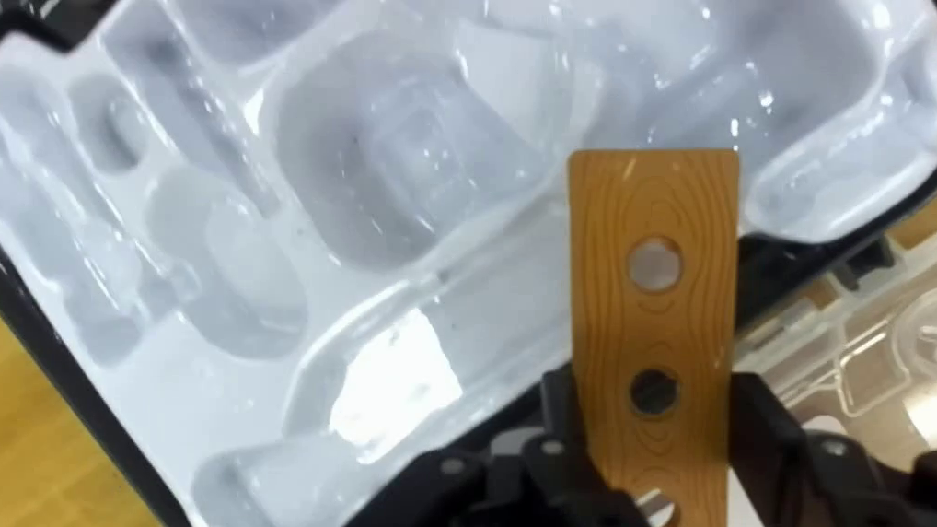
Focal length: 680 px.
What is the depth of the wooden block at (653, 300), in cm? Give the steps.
Actual span ≈ 7.9 cm
Endpoints: (653, 151), (653, 488)
Span in the image = 488 - 151 = 337 px
Depth = focal length · actual span / span in the image = 680 · 7.9 / 337 = 15.9 cm
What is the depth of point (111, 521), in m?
0.28
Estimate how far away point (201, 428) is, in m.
0.22
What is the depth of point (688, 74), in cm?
18.5
